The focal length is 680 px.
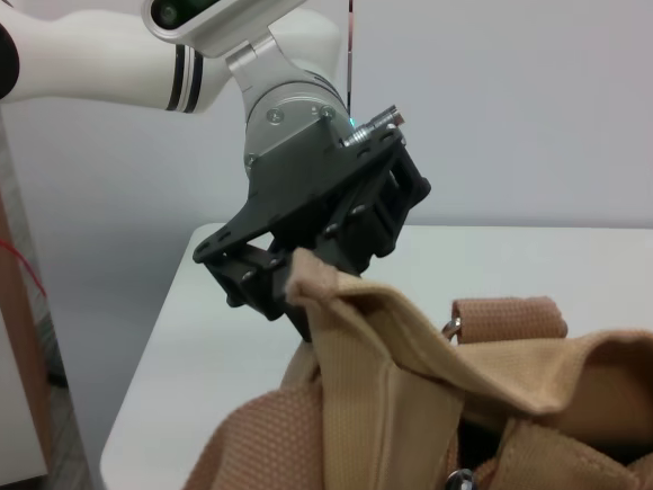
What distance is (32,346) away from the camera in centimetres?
153.2

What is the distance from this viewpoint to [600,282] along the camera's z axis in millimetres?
740

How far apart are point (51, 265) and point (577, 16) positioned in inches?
27.41

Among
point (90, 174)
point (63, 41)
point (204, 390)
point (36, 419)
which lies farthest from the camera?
point (36, 419)

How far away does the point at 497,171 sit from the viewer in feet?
2.73

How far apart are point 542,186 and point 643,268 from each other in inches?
5.98

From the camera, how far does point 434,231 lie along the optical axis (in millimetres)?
834

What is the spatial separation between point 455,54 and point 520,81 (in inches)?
3.25

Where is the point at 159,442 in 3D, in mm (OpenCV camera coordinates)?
(-130, 154, 535)

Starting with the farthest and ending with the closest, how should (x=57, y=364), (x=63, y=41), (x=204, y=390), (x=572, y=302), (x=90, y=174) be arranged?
(x=57, y=364), (x=90, y=174), (x=572, y=302), (x=204, y=390), (x=63, y=41)

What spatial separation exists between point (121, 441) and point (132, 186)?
379mm

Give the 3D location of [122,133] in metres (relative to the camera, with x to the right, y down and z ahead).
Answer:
(-0.238, -0.130, 0.800)

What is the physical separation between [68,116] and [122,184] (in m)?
0.10

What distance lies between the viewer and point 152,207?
84.5 centimetres

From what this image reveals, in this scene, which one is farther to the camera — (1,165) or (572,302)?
(1,165)

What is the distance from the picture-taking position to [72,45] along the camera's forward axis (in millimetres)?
448

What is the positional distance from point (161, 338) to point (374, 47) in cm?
38.8

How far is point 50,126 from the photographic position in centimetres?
79.6

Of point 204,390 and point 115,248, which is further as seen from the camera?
point 115,248

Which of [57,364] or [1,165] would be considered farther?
[1,165]

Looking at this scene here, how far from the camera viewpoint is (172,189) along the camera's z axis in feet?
2.73

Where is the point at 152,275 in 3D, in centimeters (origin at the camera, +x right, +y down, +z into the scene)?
(-22.7, 4.0, 89.2)

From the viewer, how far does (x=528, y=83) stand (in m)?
0.78
